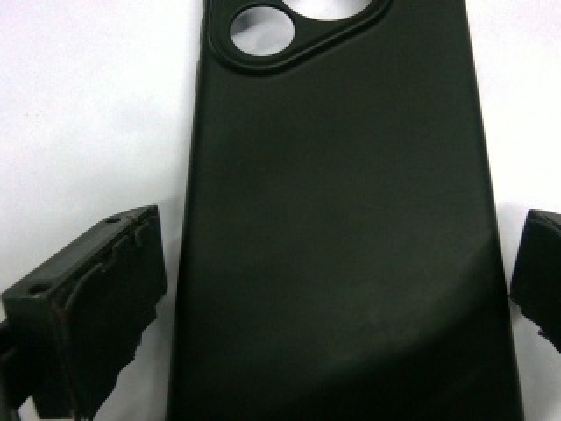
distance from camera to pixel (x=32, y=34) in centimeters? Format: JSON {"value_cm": 12.3}
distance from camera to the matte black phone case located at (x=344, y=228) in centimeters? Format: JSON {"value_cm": 9.0}
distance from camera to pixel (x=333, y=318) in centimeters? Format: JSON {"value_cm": 8.5}
